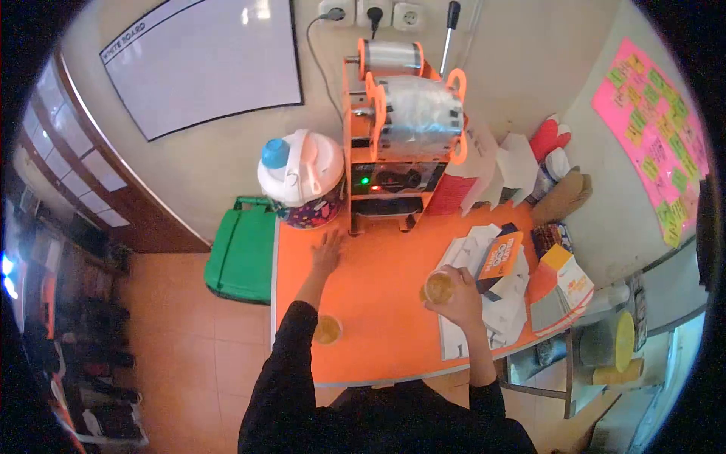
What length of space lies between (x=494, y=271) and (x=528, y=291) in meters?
0.251

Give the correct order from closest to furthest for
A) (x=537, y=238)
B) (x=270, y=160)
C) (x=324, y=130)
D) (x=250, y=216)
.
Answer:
(x=270, y=160), (x=324, y=130), (x=537, y=238), (x=250, y=216)

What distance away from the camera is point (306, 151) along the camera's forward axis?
589mm

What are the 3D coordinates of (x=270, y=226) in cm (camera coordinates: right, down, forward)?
(-40.0, -2.4, 97.5)

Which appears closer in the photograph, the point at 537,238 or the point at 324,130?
the point at 324,130

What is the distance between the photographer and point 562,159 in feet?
2.071

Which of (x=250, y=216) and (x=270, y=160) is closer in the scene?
(x=270, y=160)

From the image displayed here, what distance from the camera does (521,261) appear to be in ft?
2.318

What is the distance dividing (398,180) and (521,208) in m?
0.641

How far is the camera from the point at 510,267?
21.63 inches

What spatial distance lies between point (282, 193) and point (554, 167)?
0.988 meters

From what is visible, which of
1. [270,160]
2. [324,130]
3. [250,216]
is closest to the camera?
[270,160]

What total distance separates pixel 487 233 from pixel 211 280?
1169 millimetres

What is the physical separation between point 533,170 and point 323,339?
2.810 ft

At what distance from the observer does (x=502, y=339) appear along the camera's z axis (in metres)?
0.610

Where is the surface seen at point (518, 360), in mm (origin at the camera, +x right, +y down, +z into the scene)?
(1106, 900, 1157)

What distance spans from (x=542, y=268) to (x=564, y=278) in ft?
0.329

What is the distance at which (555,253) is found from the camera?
55.9 cm

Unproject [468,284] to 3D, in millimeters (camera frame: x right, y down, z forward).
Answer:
(222, 108, 431)

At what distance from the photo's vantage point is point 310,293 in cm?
52.6

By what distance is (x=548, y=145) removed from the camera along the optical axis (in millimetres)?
658

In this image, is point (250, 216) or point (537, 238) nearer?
point (537, 238)

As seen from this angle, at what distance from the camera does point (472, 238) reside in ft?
2.467
